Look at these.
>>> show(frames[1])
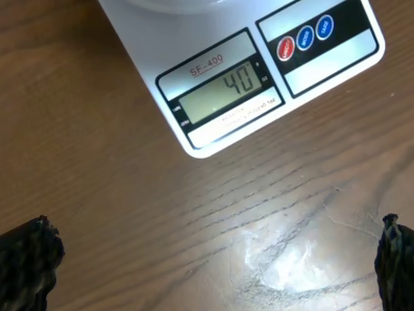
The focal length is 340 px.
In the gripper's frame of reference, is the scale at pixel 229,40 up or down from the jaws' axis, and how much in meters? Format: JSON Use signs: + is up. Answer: {"up_m": 0.026}
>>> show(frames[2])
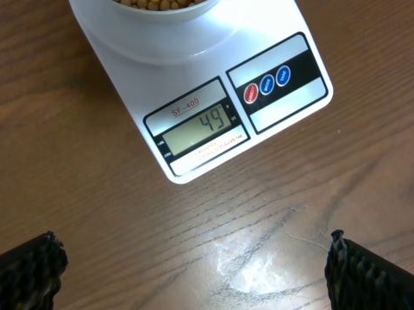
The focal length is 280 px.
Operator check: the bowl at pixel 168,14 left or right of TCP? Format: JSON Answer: {"value": "left"}
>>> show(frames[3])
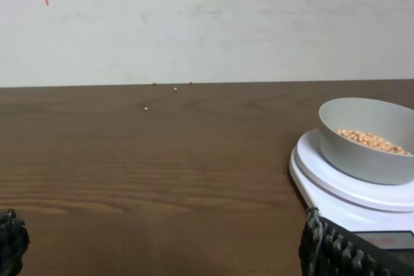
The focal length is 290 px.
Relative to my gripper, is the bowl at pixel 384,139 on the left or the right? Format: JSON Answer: {"value": "right"}
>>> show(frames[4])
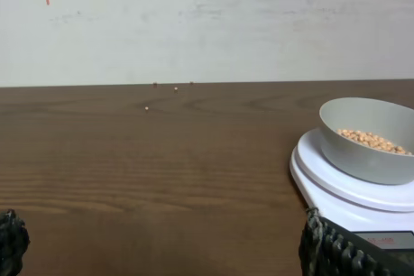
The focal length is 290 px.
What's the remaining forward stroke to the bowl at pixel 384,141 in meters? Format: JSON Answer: {"value_m": 0.227}
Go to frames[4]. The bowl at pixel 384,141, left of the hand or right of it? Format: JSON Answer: {"value": "right"}
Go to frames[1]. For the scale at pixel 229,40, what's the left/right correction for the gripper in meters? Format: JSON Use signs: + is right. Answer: {"right_m": 0.005}
